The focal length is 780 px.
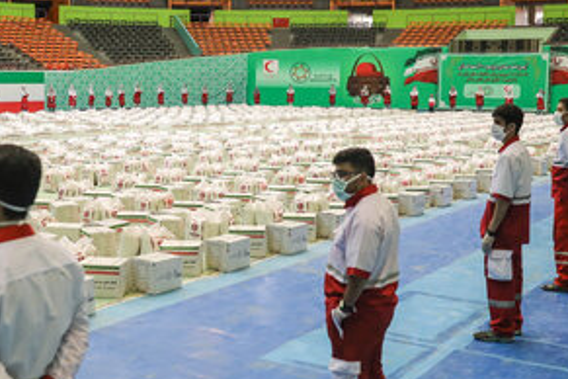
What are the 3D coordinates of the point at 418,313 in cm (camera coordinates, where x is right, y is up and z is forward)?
(100, -93, 610)

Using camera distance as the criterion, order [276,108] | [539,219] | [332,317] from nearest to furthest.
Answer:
1. [332,317]
2. [539,219]
3. [276,108]

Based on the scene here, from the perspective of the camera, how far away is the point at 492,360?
16.9 feet

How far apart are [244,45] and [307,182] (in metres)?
28.8

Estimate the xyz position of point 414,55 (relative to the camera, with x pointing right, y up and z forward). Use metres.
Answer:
(5.37, 5.59, 33.49)

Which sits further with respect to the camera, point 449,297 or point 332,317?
point 449,297

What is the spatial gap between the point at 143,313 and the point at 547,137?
1429 centimetres

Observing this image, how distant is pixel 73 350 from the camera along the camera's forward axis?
2236 mm

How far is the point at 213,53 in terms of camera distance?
38.1m

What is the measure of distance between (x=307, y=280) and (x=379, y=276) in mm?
3321

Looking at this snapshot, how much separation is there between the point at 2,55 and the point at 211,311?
28.3 m

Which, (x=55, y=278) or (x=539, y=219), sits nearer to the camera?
(x=55, y=278)

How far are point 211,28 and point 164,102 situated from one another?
288 inches

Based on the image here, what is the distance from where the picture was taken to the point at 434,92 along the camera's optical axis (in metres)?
33.1

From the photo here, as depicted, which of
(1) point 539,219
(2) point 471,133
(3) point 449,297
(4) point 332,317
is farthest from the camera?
(2) point 471,133

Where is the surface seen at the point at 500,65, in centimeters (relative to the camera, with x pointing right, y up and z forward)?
(843, 491, 3213)

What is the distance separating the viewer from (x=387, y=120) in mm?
24158

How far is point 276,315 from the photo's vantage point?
5.83 meters

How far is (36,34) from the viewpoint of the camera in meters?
34.7

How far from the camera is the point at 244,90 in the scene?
35.7 metres

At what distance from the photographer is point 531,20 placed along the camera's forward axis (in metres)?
39.4

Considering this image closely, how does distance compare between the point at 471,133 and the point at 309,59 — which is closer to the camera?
the point at 471,133

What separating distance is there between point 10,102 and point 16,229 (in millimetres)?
27620
